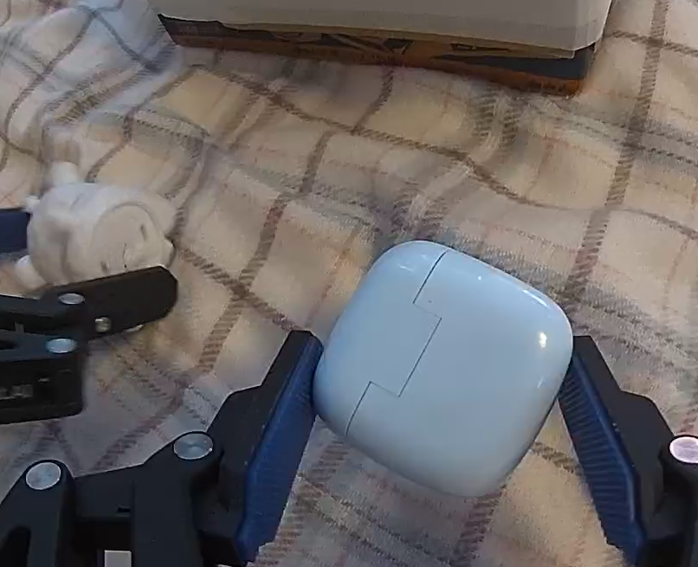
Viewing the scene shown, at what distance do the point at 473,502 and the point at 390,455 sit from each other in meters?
0.051

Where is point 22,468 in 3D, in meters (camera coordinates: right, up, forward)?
(-0.129, -0.075, 0.172)

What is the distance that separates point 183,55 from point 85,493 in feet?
0.792

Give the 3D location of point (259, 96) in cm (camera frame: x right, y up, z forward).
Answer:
(-4.2, 8.2, 22.8)

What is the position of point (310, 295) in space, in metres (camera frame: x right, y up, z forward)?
(-0.013, -0.004, 0.178)

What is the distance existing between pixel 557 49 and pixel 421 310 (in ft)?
0.385

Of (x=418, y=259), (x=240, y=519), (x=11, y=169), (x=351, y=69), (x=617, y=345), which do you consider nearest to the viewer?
(x=240, y=519)

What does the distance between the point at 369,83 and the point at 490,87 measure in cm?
5.2

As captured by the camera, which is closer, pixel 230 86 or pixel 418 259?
pixel 418 259

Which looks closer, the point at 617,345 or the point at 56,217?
the point at 617,345

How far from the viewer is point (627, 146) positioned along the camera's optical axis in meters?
0.177

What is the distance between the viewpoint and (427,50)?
19.4 cm

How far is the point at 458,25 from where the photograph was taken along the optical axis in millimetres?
171

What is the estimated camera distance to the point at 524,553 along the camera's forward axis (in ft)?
0.430

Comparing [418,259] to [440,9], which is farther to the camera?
[440,9]

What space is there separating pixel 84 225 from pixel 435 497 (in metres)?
0.144

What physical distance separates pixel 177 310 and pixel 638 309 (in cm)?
15.4

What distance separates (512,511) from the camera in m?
0.137

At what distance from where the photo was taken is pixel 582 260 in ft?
0.492

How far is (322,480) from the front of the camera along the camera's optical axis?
0.496 feet

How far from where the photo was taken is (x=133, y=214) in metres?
0.182

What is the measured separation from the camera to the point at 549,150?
18.5cm

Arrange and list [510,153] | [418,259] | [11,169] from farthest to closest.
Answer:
[11,169] → [510,153] → [418,259]
